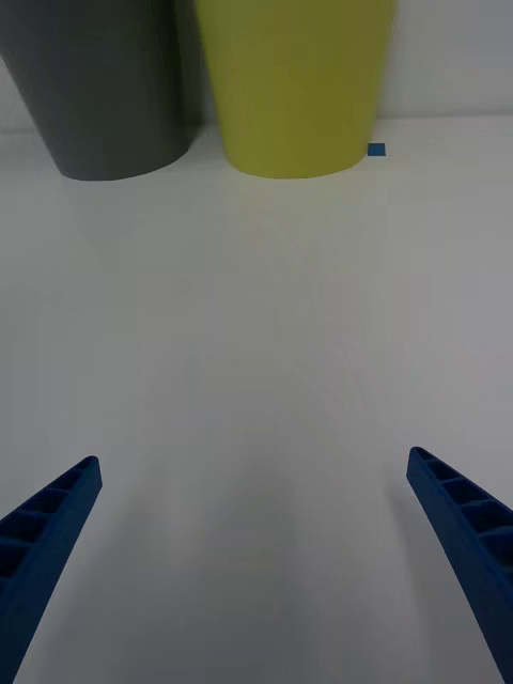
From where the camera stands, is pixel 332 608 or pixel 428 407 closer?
pixel 332 608

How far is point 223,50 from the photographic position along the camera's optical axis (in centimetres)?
35.4

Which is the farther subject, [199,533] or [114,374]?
[114,374]

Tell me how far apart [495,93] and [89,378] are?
527mm

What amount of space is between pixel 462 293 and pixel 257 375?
151mm

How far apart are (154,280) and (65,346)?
84 mm

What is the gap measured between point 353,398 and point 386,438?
0.096 feet

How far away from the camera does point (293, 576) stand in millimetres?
175

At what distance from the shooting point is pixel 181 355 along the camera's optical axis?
270 mm

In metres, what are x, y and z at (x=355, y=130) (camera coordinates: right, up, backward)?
(0.099, 0.205, -0.399)

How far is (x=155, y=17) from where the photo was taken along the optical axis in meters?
0.377

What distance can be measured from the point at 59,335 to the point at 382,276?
0.233 metres

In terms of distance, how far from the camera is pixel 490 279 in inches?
11.34

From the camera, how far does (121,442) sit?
0.229 metres

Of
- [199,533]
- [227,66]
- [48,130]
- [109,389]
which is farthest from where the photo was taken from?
[48,130]

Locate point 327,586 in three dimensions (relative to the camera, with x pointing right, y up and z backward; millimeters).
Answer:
(31, -98, -170)

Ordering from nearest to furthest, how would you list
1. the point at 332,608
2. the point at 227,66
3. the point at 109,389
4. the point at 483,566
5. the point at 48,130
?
the point at 483,566, the point at 332,608, the point at 109,389, the point at 227,66, the point at 48,130

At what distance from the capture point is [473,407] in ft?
0.718

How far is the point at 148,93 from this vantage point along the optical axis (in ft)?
1.353

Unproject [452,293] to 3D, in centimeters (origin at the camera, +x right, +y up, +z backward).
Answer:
(13.5, 3.5, -28.2)

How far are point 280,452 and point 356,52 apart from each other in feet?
1.067

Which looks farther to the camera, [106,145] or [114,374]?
[106,145]

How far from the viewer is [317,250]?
333 mm
